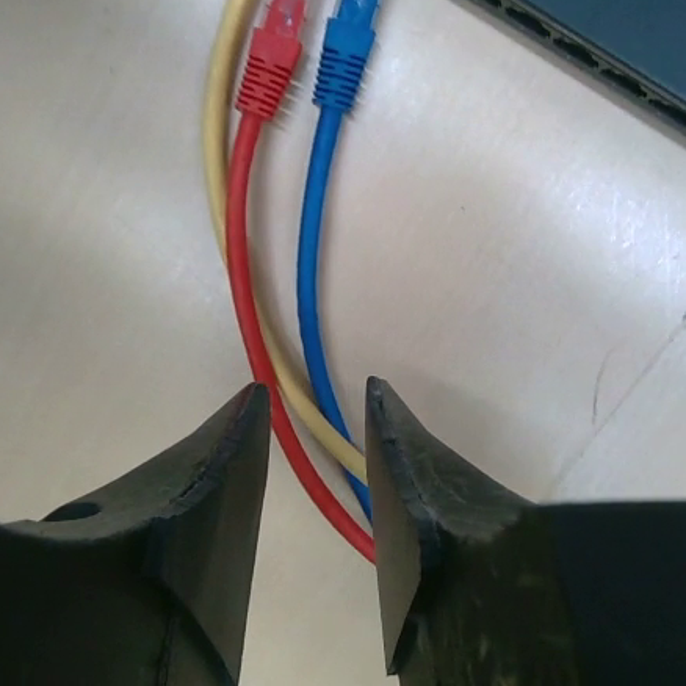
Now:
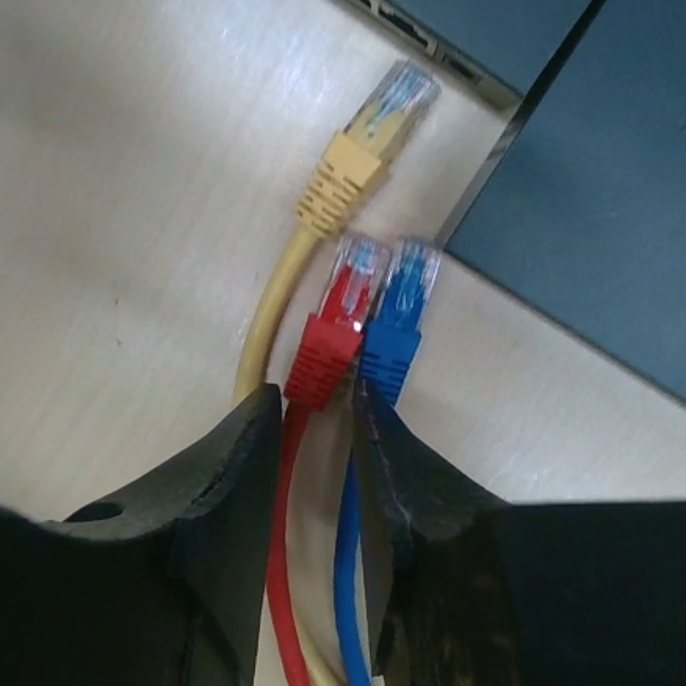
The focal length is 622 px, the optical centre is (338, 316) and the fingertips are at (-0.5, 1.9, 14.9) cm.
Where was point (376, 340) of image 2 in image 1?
[334, 36]
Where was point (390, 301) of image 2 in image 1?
out of view
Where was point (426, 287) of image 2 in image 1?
out of view
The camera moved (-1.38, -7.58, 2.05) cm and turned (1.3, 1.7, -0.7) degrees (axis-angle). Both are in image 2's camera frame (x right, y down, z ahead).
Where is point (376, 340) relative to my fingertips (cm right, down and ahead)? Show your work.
Same point in image 1: (334, 36)
Lens distortion: small
Corrected for the turn = (334, 36) rotated by (-1.3, -1.7, 0.7) degrees = (319, 53)
Disparity in y = 53 − 340 = -287 px
Pixels from centre = 53 − 316 = -263 px
Depth = (focal length × move down − pixels from centre × move ahead) / disparity = (622 × (-7.58) − (-263) × 2.05) / (-287) = (-4714.76 − (-539.15)) / (-287) = -4175.61 / (-287) = 14.5 cm
Right of the camera = (x − centre x) × depth / focal length = (376 − 338) × 14.5 / 622 = 0.9 cm
Down from the camera = (y − centre y) × depth / focal length = (340 − 316) × 14.5 / 622 = 0.6 cm
From the fingertips = (right, down, depth) − fingertips = (0.9, 0.6, 14.5) − (-0.5, 1.9, 14.9) = (1.4, -1.3, -0.4) cm
Between the fingers? maybe
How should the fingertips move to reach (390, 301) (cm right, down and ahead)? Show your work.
Same point in image 1: out of view, so can't triangulate
Estimated depth ≈ 14.5 cm
Right of the camera = (x − centre x) × depth / focal length = (390 − 338) × 14.5 / 622 = 1.2 cm
Down from the camera = (y − centre y) × depth / focal length = (301 − 316) × 14.5 / 622 = -0.3 cm
From the fingertips = (right, down, depth) − fingertips = (1.2, -0.3, 14.5) − (-0.5, 1.9, 14.9) = (1.7, -2.2, -0.4) cm
Between the fingers? maybe
